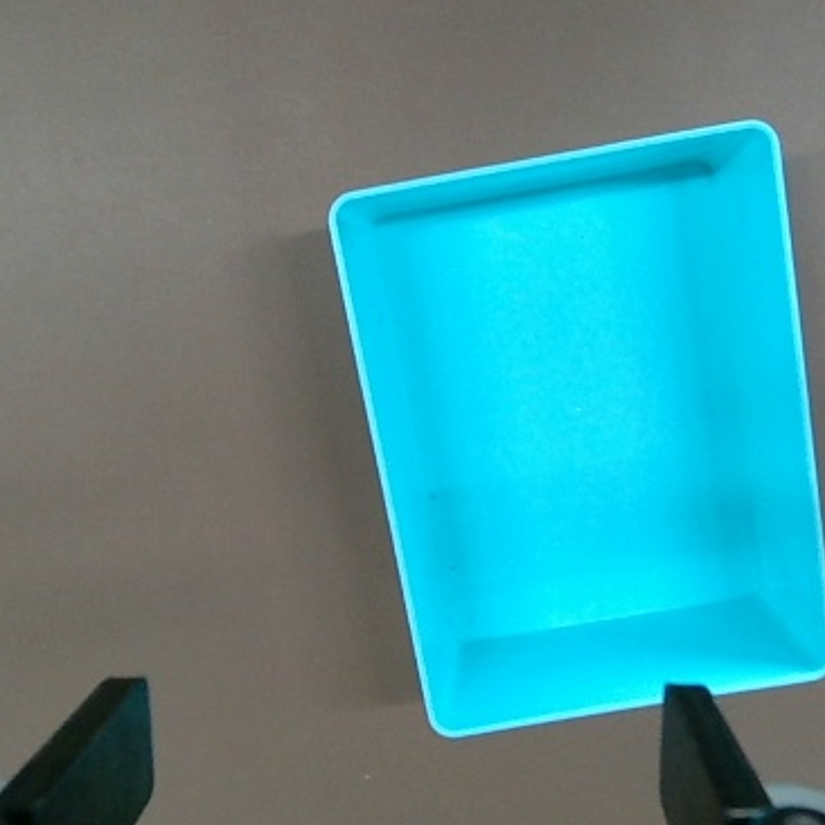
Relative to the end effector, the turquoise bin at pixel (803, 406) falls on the right.
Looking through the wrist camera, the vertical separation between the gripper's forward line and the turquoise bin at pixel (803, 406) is 1.4 centimeters up.
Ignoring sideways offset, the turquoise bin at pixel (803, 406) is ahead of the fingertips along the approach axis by 30.3 centimeters.
